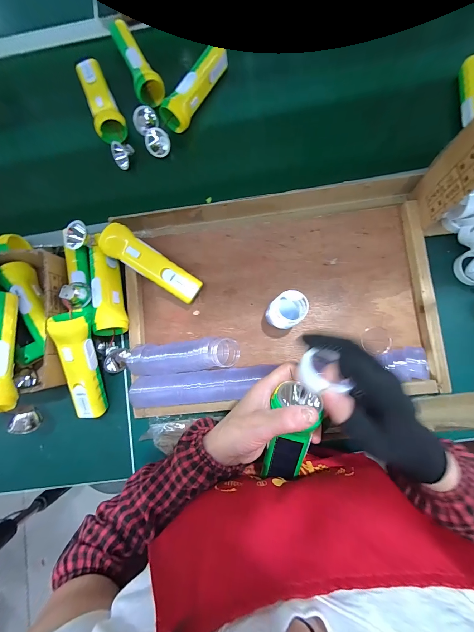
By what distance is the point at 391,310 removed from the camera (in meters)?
0.411

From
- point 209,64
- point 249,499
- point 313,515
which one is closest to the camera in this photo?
point 313,515

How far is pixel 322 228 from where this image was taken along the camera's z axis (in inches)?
16.96

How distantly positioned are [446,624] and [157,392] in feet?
1.122

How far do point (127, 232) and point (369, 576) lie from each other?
0.452 m

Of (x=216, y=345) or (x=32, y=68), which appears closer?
(x=216, y=345)

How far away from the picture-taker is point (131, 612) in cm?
17.0

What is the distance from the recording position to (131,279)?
42.6cm

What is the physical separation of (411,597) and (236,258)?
1.334 ft

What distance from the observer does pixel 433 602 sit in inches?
6.53

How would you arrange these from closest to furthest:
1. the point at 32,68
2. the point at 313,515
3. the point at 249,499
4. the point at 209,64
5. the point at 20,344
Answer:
the point at 313,515 < the point at 249,499 < the point at 20,344 < the point at 209,64 < the point at 32,68

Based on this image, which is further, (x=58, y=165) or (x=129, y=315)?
(x=58, y=165)

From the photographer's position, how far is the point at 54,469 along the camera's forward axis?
48.4cm

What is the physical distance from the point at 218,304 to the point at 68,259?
0.253 meters

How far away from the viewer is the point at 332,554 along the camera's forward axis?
182mm

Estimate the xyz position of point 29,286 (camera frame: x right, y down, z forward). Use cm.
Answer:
(-33.3, -4.7, 41.3)

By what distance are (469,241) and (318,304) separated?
0.242 metres

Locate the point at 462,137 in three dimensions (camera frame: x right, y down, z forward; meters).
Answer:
(0.277, -0.220, 0.316)

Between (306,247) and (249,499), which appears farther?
(306,247)

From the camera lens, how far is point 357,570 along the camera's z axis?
17.4 cm

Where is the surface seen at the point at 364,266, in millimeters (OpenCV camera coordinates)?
(208, -82, 420)

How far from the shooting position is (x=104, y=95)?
465 millimetres

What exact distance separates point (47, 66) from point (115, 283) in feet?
4.374
